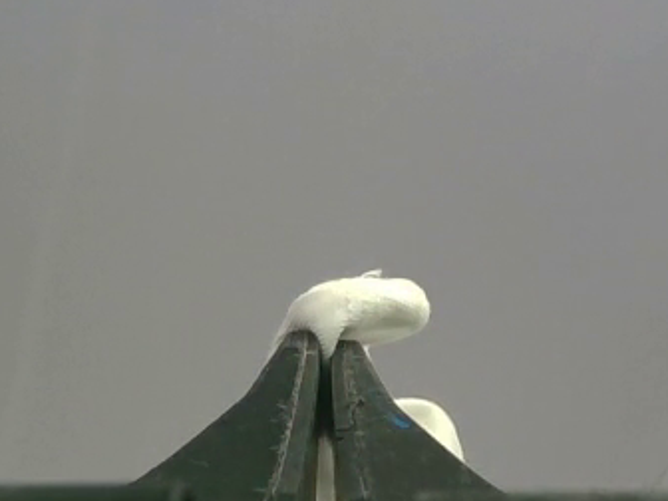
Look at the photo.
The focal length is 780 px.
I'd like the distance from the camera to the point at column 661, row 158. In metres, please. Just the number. 0.767
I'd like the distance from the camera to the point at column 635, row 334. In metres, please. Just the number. 0.888
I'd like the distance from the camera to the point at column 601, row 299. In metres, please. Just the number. 0.844
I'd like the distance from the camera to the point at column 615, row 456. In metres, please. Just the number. 0.990
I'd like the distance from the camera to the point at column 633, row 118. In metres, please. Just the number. 0.734
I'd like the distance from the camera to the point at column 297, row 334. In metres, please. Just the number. 0.144
